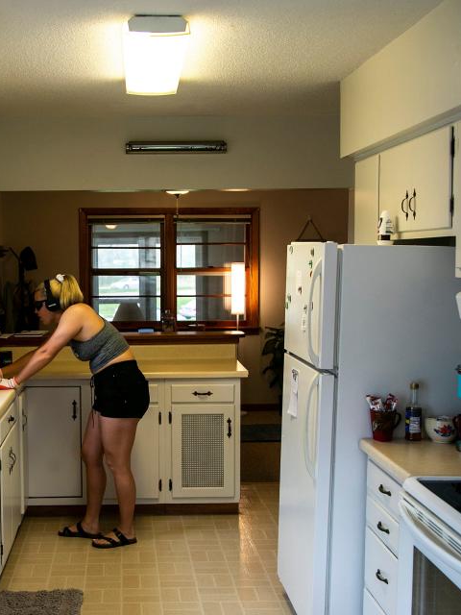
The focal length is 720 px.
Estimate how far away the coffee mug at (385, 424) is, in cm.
288.9
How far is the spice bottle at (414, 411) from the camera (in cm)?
288.9
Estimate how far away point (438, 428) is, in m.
2.854
